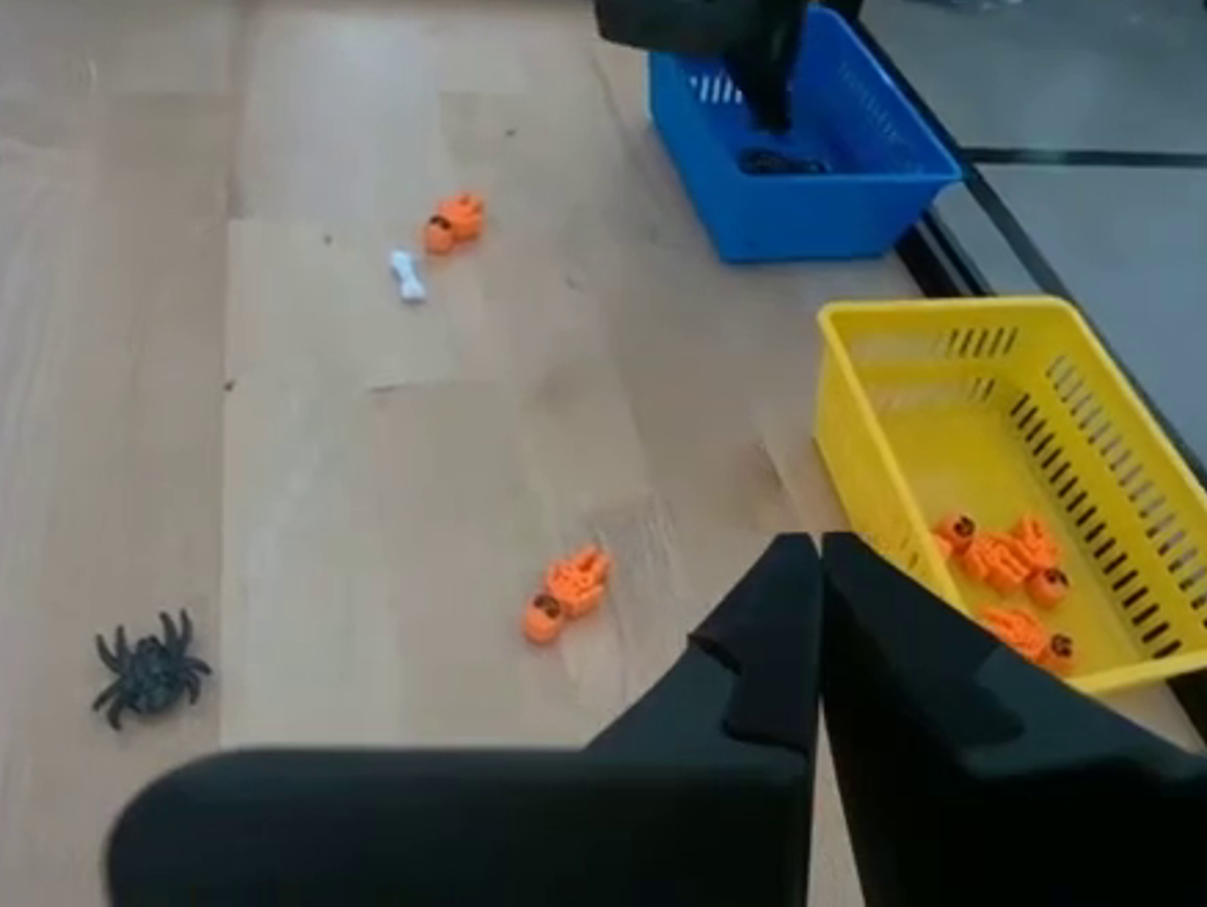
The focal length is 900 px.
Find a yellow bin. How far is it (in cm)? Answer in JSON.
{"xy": [1048, 478], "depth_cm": 35.8}
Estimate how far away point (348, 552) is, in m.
0.28
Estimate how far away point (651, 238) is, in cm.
41.5
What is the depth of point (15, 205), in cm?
34.4
